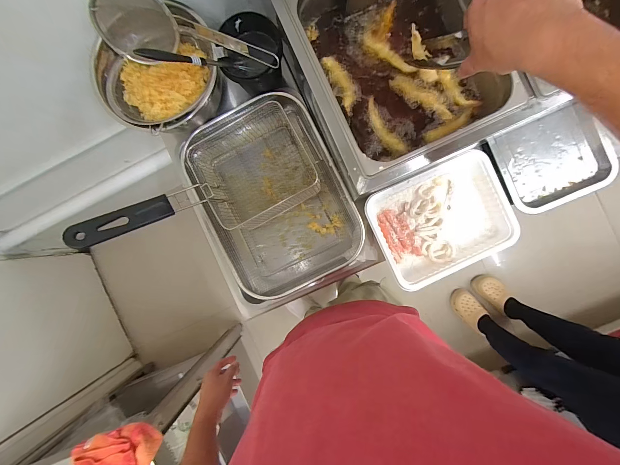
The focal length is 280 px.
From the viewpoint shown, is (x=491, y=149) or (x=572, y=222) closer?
(x=491, y=149)

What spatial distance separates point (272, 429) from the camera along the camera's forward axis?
0.269 metres

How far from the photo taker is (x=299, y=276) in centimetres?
62.2

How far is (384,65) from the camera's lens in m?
0.484

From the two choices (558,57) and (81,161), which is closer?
(558,57)

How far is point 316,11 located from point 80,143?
1.324 m

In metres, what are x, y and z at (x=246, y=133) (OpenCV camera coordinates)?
(-0.131, -0.205, 0.579)

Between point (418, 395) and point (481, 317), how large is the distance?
4.062 ft

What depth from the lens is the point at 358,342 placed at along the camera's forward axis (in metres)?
0.353

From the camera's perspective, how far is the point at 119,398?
127.8 cm

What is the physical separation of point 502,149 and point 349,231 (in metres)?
0.353

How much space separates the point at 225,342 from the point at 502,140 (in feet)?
4.029

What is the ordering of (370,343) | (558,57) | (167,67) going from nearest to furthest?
(558,57)
(370,343)
(167,67)

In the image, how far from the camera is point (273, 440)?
10.10 inches

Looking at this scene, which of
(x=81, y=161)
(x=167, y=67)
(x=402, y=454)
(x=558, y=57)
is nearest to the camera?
(x=402, y=454)

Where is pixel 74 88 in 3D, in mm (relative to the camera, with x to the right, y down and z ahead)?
(-995, -607, 1177)

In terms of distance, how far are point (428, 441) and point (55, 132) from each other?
158.5 cm

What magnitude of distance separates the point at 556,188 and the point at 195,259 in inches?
68.16

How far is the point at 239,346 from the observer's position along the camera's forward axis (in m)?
1.408

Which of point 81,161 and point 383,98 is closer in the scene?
point 383,98

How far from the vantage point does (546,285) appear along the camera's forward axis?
1.307m

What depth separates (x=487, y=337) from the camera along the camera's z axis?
1206 mm

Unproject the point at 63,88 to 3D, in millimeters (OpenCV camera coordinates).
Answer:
(-1029, -601, 1163)
